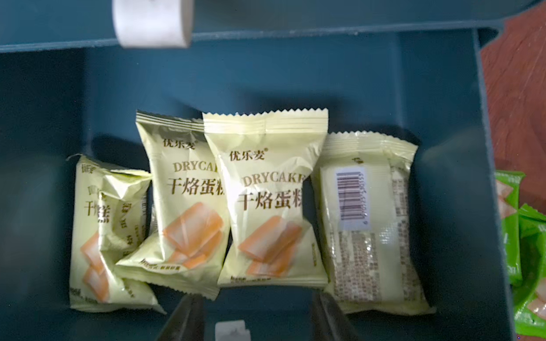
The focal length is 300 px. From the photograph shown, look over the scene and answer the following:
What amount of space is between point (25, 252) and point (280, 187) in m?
0.113

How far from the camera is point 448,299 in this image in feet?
0.425

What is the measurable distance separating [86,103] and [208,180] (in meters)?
0.088

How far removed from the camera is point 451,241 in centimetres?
12.5

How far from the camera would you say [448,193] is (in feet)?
0.403

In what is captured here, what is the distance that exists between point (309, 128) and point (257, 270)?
2.54 inches

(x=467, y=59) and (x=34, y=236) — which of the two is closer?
(x=467, y=59)

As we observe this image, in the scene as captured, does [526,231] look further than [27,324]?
Yes

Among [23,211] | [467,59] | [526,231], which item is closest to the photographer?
[467,59]

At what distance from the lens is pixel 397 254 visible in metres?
0.142

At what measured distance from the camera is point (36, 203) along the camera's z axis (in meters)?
0.131

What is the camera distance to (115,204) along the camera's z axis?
0.137 metres

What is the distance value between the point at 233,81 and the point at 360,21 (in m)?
0.089

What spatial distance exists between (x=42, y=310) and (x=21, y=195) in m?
0.050

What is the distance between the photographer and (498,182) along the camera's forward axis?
0.215 meters

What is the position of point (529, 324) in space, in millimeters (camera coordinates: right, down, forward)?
(170, 94, 212)

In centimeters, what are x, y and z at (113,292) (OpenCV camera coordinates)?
(-7.4, 5.2, 13.9)

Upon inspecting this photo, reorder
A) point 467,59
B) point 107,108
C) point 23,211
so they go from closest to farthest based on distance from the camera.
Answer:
1. point 467,59
2. point 23,211
3. point 107,108

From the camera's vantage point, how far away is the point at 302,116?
0.136 meters

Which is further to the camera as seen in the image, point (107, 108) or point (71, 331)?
point (107, 108)

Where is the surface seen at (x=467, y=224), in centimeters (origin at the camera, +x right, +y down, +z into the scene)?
(7.1, 1.8, 11.3)

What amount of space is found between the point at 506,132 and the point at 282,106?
19.3cm

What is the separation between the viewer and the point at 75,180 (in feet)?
0.510
